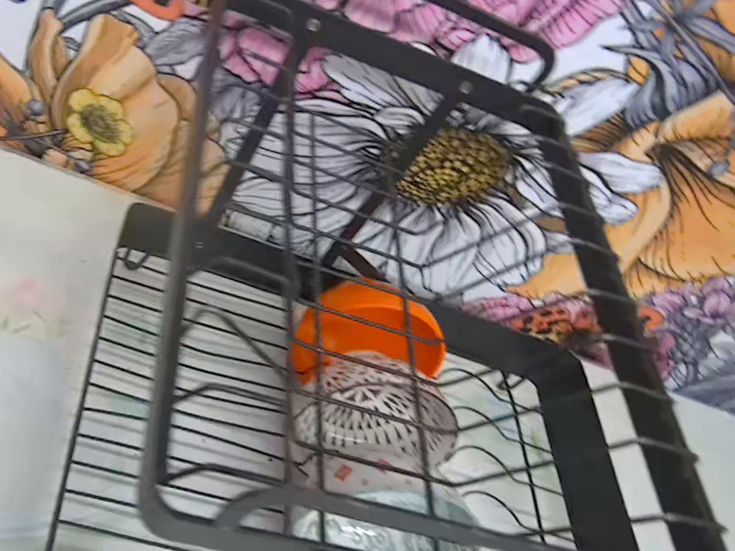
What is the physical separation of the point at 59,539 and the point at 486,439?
359mm

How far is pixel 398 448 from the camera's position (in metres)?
0.387

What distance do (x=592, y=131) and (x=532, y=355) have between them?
0.184 meters

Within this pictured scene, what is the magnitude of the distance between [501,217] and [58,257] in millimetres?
387

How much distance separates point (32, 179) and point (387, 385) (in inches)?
13.00

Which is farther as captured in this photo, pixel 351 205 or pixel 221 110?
pixel 351 205

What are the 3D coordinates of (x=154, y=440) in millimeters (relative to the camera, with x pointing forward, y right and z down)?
(158, -58, 42)

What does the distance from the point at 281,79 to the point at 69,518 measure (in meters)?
0.284

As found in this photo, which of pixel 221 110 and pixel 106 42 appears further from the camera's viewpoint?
pixel 221 110

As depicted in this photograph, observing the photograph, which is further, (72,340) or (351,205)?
(351,205)

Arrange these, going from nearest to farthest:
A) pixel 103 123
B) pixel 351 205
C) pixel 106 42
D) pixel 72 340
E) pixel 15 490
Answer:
pixel 15 490 < pixel 72 340 < pixel 106 42 < pixel 103 123 < pixel 351 205

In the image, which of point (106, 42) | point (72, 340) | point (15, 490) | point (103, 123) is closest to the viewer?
point (15, 490)

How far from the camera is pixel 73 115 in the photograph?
484mm

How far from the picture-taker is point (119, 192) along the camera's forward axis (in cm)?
54.3

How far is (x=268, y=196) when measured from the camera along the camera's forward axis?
1.846 feet

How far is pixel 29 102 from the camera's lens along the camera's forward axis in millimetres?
472

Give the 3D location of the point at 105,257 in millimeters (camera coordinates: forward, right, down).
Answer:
(469, -214, -15)

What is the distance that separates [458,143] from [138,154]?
10.54 inches

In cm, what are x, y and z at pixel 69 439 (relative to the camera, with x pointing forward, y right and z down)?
(37.4, -19.9, 10.3)

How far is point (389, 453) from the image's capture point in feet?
1.262

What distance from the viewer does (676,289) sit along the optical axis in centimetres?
68.3

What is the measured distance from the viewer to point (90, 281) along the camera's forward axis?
44.9 centimetres

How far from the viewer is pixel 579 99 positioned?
518 mm
